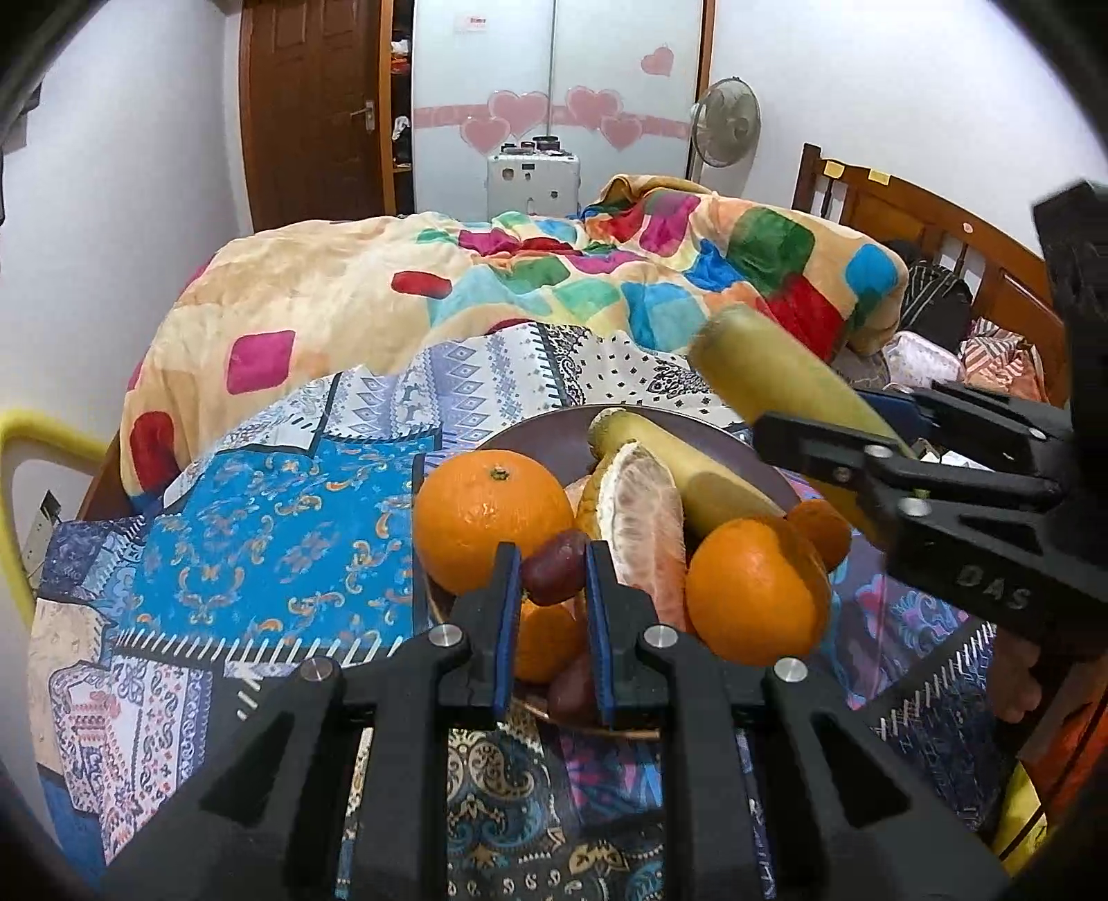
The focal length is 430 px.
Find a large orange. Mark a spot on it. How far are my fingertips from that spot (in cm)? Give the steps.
Where the fingertips would meet: pixel (555, 558), depth ~ 13.1 cm
Large orange: pixel (483, 498), depth ~ 15.4 cm
Forward = object depth - fingertip depth = 15.4 - 13.1 = 2.3 cm
Right of the fingertips ~ -2.6 cm
Down from the fingertips ~ -1.6 cm
Straight-line distance = sqrt(forward**2 + right**2 + down**2) = sqrt(2.3**2 + (-2.6)**2 + (-1.6)**2) = 3.8 cm
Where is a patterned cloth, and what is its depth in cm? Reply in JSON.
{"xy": [275, 555], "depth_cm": 19.1}
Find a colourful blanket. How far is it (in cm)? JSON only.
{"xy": [294, 305], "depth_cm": 45.8}
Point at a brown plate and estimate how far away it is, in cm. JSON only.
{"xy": [555, 439], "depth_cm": 24.9}
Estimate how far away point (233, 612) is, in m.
0.162
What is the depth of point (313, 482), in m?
0.230
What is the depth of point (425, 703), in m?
0.061
